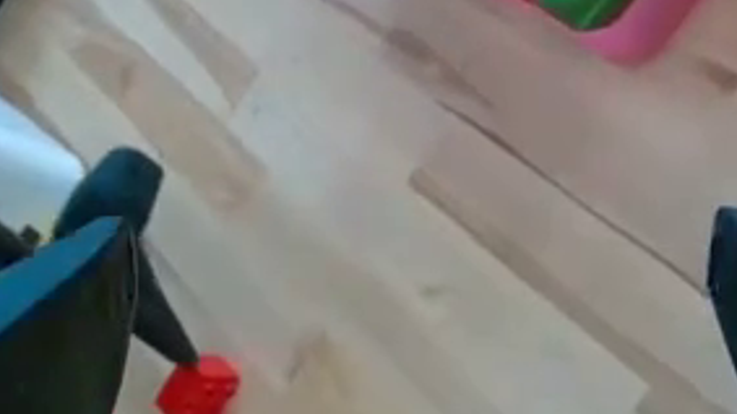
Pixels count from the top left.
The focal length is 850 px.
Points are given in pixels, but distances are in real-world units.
Judging from the image, how far is the spot at pixel (x=71, y=295) from the spot at pixel (x=675, y=274)?

~32.6cm

What distance separates the spot at pixel (x=264, y=147) from the camera?

~50.2cm

How far off is the spot at pixel (x=410, y=19) from whoever took this picture?

~46.5cm

Can you tell how far the spot at pixel (x=71, y=295) is from the camera?

~8.7cm

